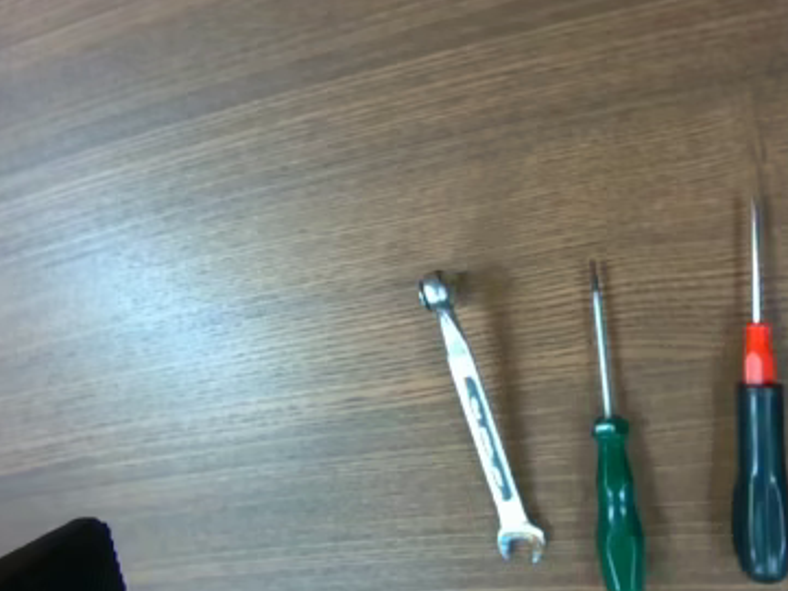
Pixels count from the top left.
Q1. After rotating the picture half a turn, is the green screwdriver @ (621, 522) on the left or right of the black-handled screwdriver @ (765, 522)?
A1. Right

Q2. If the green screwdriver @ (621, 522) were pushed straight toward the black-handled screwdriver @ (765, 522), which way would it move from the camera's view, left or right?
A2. Right

